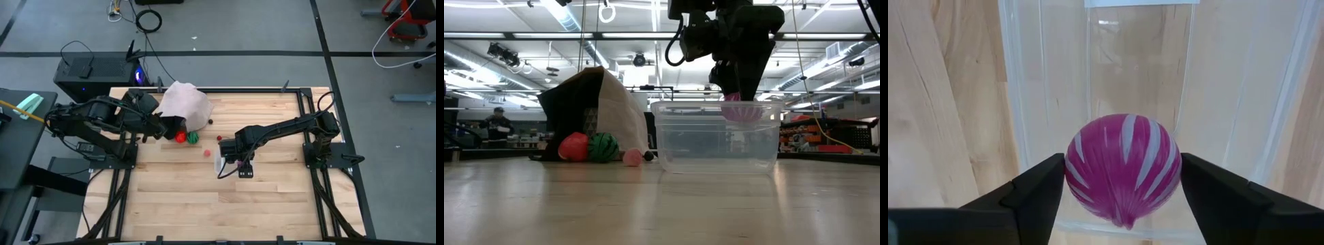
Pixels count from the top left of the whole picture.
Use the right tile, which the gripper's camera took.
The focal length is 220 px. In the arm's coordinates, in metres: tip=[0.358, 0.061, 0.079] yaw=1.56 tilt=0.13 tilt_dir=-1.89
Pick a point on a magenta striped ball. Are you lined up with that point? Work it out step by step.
Magenta striped ball: at (1123, 171)
Spot straight below the gripper: (1126, 161)
Gap right in the image: about -0.001 m
Gap up in the image: about 0.007 m (measured parallel to the ground, though from here the point appears below the landing spot)
Image right, in the arm's axes = (cos(yaw), sin(yaw)) = (cos(1.56), sin(1.56)) = (0.011, 1.000)
Image up, in the arm's axes = (-sin(yaw), cos(yaw)) = (-1.000, 0.011)
Move = gap right * image right + gap up * image up = -0.001 * (0.011, 1.000) + 0.007 * (-1.000, 0.011) = (-0.007, -0.001) m
Goal = tip + move = (0.358, 0.061) + (-0.007, -0.001) = (0.351, 0.060) m
Distance to move = sqrt((-0.007)^2 + (-0.001)^2) = 0.007 m
Lined up (within 0.02 m)? 0.007 < 0.02, so yes
